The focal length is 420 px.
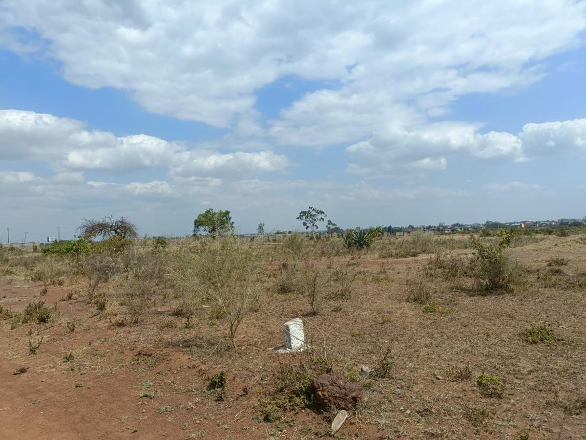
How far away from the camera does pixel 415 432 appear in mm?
4168

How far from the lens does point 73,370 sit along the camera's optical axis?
685 centimetres

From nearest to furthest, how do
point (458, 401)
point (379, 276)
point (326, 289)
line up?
point (458, 401) < point (326, 289) < point (379, 276)

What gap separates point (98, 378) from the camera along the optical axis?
255 inches

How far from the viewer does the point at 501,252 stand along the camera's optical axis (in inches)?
450

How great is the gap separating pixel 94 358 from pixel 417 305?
22.5ft

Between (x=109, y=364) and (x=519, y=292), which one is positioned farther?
(x=519, y=292)

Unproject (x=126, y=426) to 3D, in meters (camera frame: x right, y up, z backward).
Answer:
(-1.90, -2.34, -4.82)

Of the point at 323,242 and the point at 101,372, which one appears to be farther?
the point at 323,242

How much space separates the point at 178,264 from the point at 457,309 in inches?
241

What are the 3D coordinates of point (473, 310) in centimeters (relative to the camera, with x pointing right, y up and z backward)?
(388, -194, -908)

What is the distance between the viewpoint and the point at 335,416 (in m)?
4.54

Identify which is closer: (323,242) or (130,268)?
(130,268)

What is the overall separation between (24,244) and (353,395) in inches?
1705

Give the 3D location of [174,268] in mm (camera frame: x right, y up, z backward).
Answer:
(-3268, -1335, -11648)

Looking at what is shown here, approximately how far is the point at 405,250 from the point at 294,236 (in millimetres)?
6596

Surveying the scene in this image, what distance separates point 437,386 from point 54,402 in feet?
16.4

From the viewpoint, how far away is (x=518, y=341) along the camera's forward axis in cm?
672

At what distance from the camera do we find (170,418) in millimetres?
4945

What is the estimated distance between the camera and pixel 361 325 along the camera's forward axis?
8297 millimetres

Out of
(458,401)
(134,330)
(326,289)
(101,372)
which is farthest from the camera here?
(326,289)

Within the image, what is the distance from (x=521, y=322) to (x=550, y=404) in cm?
364

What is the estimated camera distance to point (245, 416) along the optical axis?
486 cm
